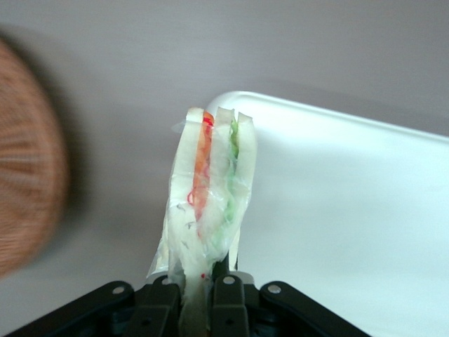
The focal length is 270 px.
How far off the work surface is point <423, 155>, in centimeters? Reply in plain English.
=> Measured up from the work surface, point <423, 155> is at 0.0 centimeters.
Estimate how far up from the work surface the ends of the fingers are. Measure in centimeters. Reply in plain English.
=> The fingertips are 14.9 centimeters off the work surface.
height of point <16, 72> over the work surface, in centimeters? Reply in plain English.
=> Measured up from the work surface, point <16, 72> is at 4.8 centimeters.
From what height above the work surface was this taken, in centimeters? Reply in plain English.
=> The lens's height over the work surface is 29.5 centimeters.
